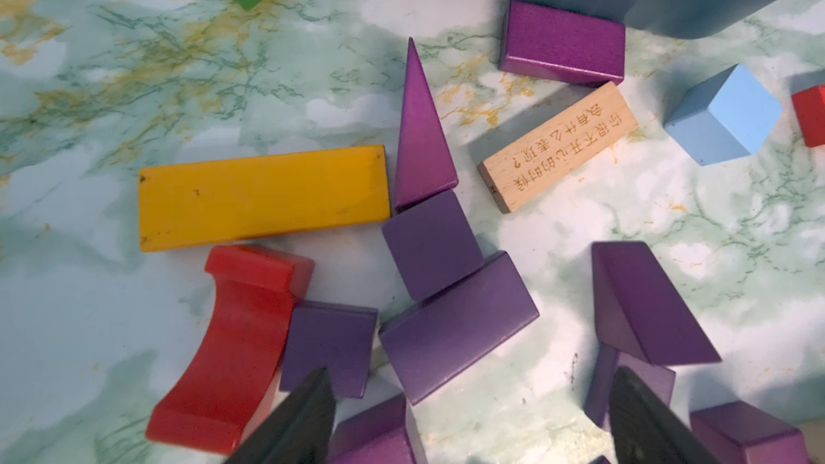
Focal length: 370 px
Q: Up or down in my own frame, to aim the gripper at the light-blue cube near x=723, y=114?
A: Up
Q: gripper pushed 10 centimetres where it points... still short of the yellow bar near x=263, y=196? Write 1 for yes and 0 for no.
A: 0
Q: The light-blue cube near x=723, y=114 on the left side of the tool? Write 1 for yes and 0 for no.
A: 0
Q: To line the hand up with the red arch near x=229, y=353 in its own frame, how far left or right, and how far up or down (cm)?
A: Left 8.6 centimetres and down 2.6 centimetres
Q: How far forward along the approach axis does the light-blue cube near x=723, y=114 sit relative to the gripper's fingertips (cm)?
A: 9.8 centimetres
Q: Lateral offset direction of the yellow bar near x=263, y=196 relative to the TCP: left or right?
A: Left
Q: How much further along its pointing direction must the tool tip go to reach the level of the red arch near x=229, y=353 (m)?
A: 0.031 metres
